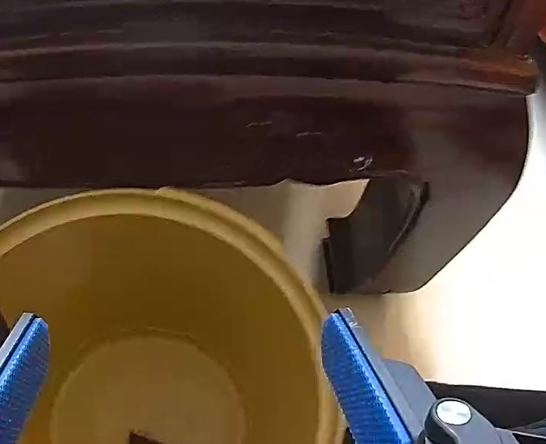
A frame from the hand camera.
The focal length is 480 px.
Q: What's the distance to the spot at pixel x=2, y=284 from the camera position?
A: 313 mm.
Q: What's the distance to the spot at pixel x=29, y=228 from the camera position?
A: 308 mm.
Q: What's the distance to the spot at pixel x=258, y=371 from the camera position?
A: 421 mm.
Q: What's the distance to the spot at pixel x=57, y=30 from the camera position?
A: 247 mm.
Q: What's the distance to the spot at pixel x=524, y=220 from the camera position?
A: 684 mm.
